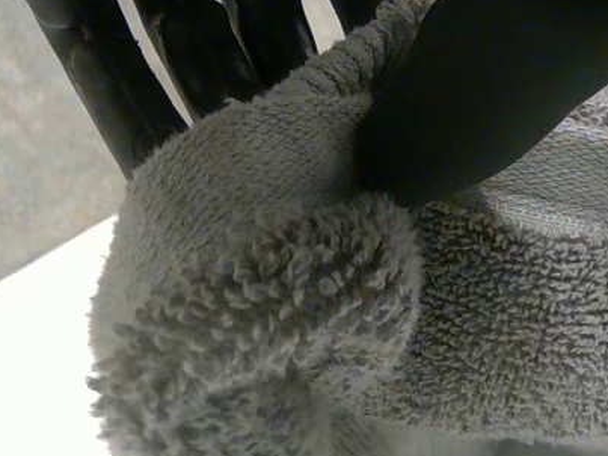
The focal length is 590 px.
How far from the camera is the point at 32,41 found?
58.0 centimetres

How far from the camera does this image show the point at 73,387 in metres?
0.423

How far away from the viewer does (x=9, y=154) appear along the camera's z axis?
23.51 inches

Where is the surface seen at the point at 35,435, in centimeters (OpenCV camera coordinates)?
(-17.2, 13.3, 39.0)

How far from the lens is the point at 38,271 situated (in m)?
0.609

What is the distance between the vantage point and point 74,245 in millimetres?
632

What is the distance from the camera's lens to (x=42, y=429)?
39.3 centimetres

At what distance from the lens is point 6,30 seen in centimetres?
56.7

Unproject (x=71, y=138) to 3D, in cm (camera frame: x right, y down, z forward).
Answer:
(-24.1, -9.4, 62.3)

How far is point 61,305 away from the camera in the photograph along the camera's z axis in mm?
532

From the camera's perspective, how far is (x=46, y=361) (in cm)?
46.4

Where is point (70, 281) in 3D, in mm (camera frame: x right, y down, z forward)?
(-218, 50, 565)
